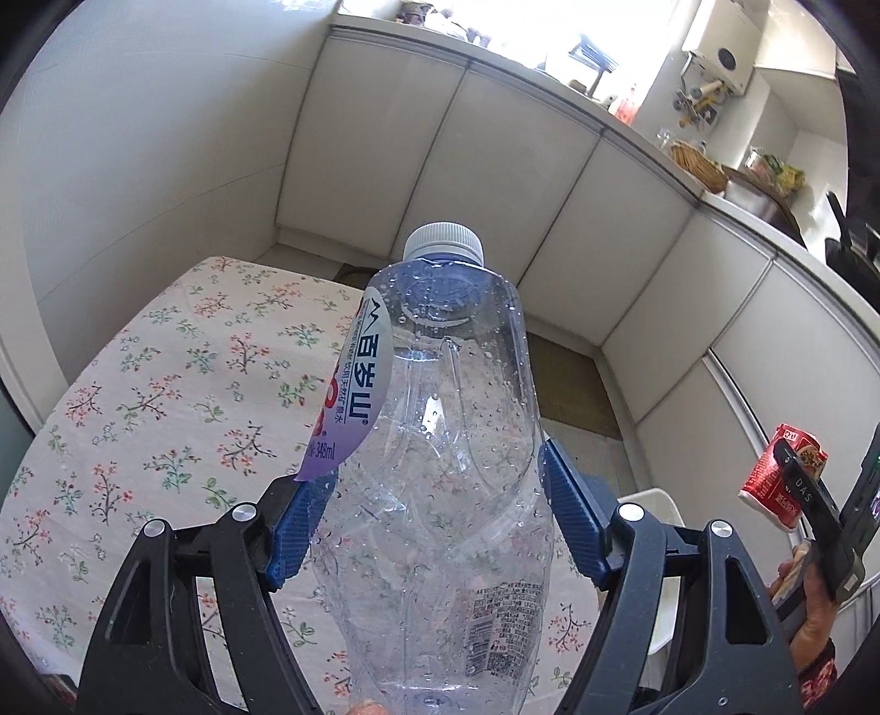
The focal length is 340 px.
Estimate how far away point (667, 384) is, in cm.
76.7
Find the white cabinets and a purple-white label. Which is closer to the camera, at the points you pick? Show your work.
White cabinets: pixel (715, 341), depth: about 63.2 cm
Purple-white label: pixel (352, 396), depth: about 9.1 cm
Comparison: 9.1 < 63.2
Answer: purple-white label
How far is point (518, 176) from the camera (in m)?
0.802
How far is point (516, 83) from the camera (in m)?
0.632
